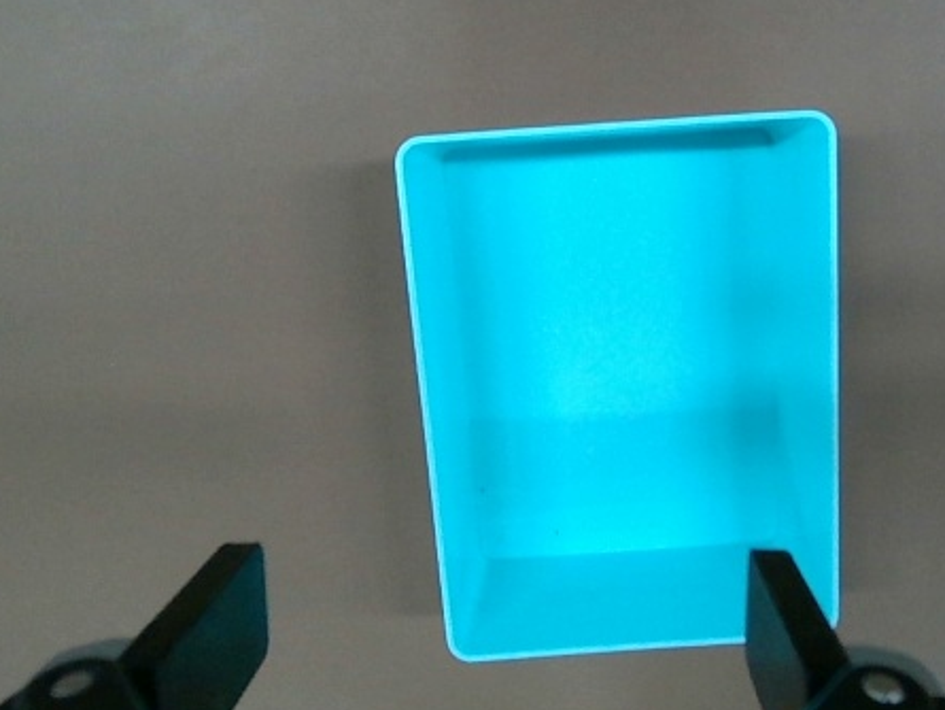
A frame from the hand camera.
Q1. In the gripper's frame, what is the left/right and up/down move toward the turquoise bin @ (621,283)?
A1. right 49 millimeters / up 4 millimeters

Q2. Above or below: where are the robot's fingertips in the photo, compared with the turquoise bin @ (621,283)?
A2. below

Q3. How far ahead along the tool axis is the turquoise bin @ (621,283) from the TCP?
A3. ~385 millimeters

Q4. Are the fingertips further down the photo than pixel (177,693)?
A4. no

